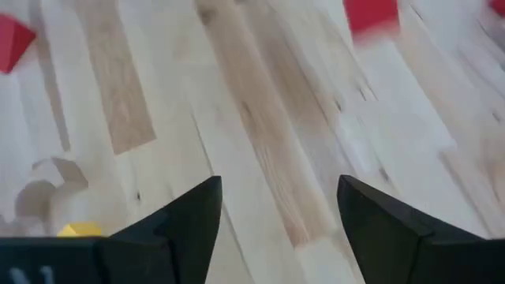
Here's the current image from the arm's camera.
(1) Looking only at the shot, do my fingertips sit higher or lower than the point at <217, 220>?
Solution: higher
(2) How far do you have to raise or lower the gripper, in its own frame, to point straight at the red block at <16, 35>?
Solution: 6.9cm up
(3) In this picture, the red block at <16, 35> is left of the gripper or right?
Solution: left
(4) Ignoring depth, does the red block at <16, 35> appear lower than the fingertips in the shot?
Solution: no
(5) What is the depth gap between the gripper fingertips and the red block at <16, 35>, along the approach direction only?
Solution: 21.9cm
